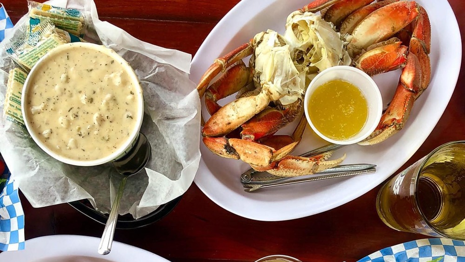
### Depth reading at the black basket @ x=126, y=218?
about 665 millimetres

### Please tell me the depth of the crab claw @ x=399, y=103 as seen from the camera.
about 655 millimetres

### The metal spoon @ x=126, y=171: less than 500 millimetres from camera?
no

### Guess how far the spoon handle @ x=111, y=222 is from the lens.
about 599 millimetres

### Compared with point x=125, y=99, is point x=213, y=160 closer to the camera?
no

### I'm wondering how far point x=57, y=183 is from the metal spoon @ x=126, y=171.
about 75 millimetres

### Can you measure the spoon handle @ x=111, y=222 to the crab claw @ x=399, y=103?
about 322 millimetres

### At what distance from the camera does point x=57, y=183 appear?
about 600 millimetres

